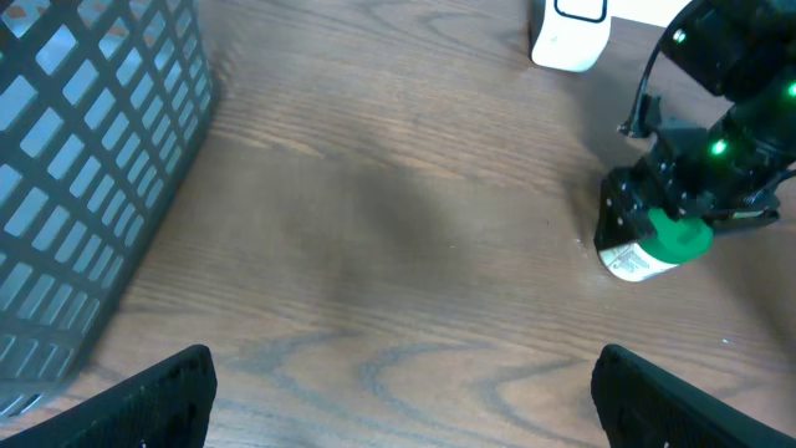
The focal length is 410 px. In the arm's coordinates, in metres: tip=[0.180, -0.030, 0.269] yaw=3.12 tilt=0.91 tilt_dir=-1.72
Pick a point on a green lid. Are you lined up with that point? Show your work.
Green lid: at (680, 243)
Going straight down, the gripper lands at: (346, 403)
Offset right in the image ≈ 0.278 m
Offset up in the image ≈ 0.127 m
Image right, in the arm's axes = (cos(yaw), sin(yaw)) = (cos(3.12), sin(3.12)) = (-1.000, 0.022)
Image up, in the arm's axes = (-sin(yaw), cos(yaw)) = (-0.022, -1.000)
Move = offset right * image right + offset up * image up = 0.278 * (-1.000, 0.022) + 0.127 * (-0.022, -1.000) = (-0.281, -0.121) m
New position = tip + move = (0.180, -0.030) + (-0.281, -0.121) = (-0.101, -0.151) m
Length of the move = sqrt((-0.281)^2 + (-0.121)^2) = 0.306 m
Lined up (within 0.02 m)? 0.306 >= 0.02, so no
